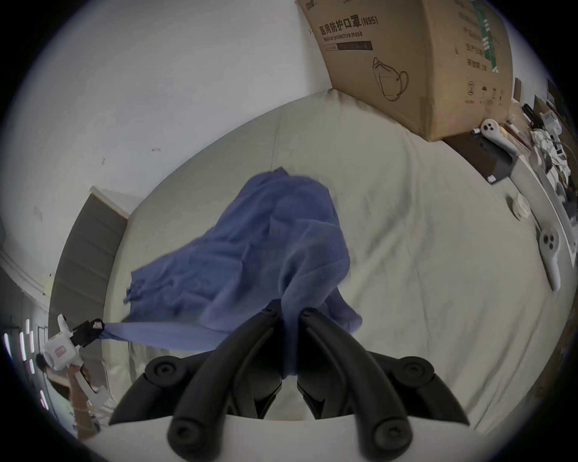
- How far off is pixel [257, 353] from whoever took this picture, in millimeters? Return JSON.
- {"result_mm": 60}
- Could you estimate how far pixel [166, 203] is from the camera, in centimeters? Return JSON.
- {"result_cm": 56}
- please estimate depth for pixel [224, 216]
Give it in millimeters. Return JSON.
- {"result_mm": 321}
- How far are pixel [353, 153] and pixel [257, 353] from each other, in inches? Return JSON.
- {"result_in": 14}
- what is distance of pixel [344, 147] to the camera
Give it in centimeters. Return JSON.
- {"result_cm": 33}
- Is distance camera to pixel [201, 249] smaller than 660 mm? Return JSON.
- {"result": true}
